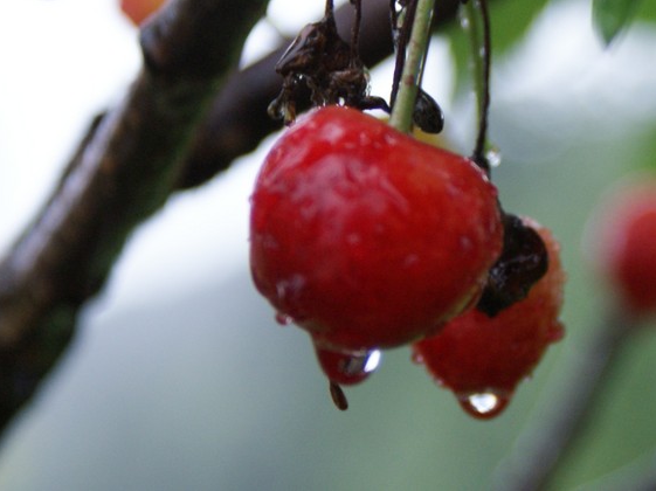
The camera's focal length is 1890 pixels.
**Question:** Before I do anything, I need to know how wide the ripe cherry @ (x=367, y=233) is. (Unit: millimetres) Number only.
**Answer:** 20

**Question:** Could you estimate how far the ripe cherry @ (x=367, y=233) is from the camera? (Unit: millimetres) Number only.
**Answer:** 153

